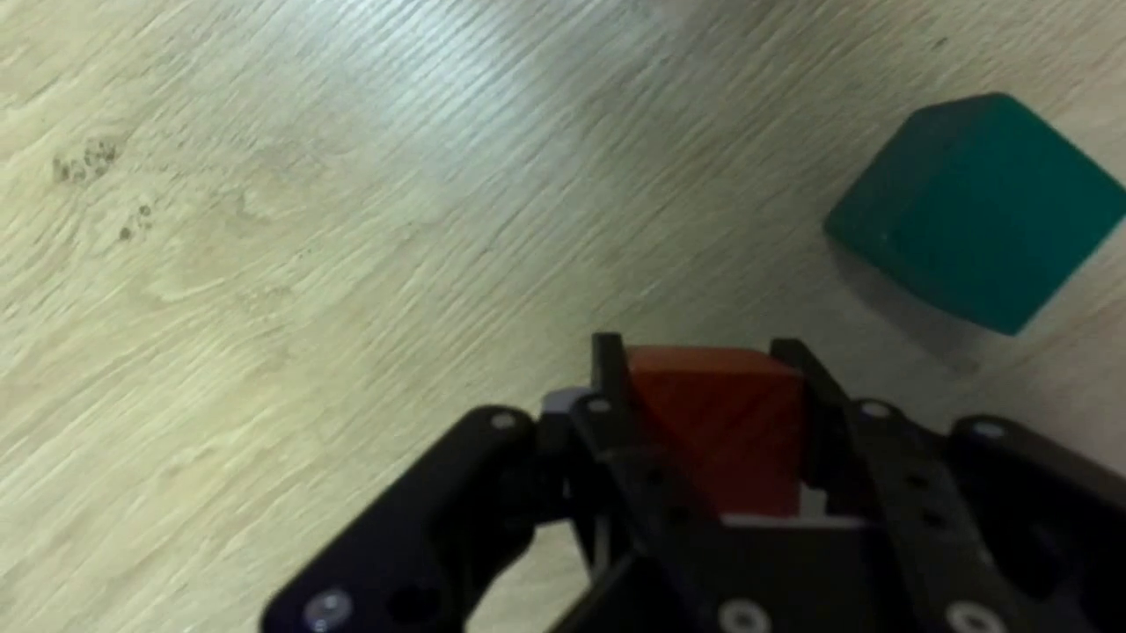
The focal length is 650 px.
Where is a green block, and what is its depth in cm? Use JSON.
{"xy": [1011, 210], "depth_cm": 17.6}
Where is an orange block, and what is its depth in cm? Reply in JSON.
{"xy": [727, 422], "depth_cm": 14.1}
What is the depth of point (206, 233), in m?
0.232
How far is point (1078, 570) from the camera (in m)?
0.101
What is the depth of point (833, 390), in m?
0.136
